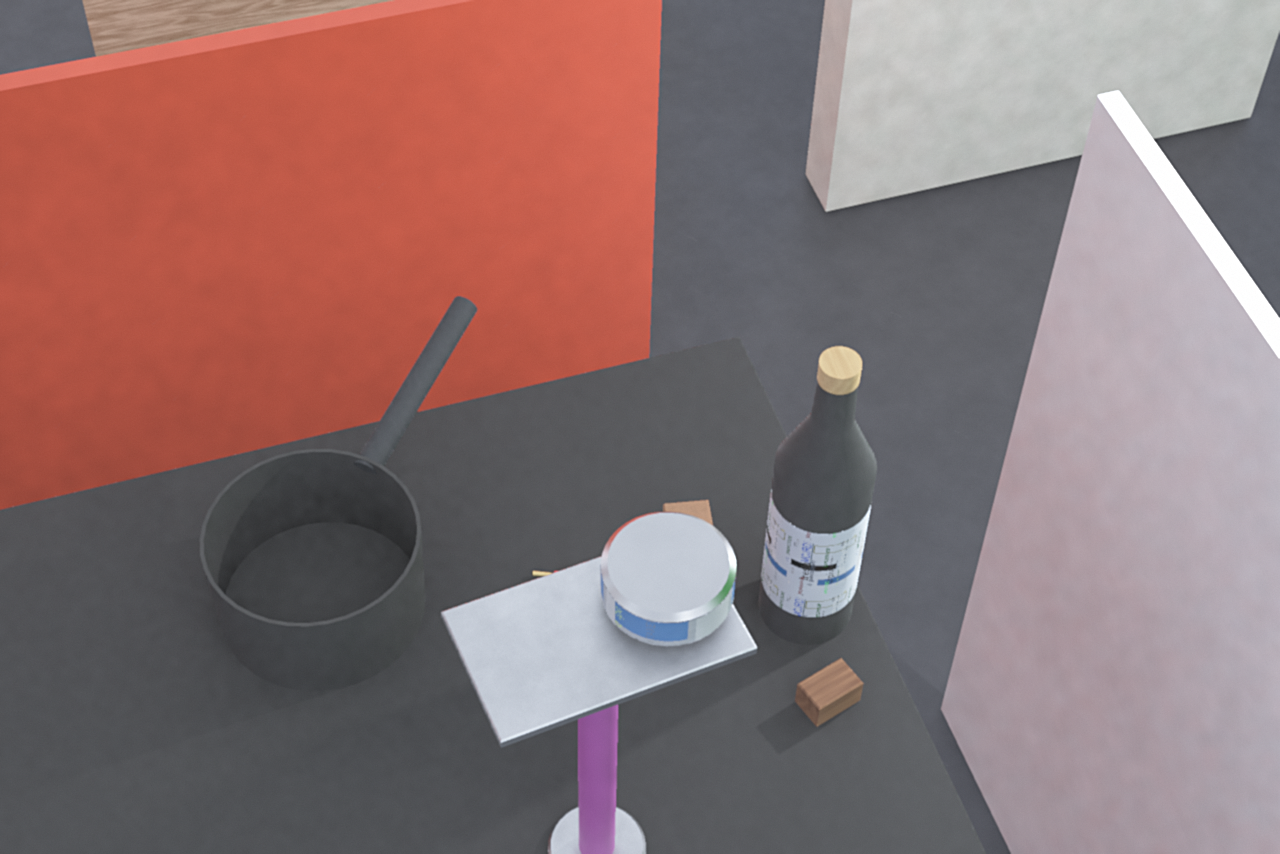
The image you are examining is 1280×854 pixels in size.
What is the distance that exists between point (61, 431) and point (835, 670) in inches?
34.89

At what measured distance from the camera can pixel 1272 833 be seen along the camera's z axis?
1771 mm

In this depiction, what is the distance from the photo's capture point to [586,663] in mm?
1268

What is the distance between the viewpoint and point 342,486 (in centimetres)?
165.7

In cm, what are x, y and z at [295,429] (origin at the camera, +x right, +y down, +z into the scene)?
(-36.5, 0.3, 215.8)

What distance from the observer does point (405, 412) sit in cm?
164.5

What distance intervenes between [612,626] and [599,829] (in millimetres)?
239

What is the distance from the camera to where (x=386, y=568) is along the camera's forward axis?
1666 millimetres

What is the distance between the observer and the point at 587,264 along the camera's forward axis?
2108 millimetres

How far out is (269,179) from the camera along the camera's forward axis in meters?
1.88

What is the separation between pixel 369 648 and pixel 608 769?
0.862 ft

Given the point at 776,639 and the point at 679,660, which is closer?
the point at 679,660

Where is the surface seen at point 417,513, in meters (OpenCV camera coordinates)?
(-0.174, 0.067, 1.589)

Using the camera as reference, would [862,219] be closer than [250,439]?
No

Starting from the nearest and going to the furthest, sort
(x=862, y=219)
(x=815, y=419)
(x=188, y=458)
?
(x=815, y=419)
(x=188, y=458)
(x=862, y=219)

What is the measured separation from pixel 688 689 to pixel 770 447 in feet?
0.84

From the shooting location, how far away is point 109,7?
3.07 metres
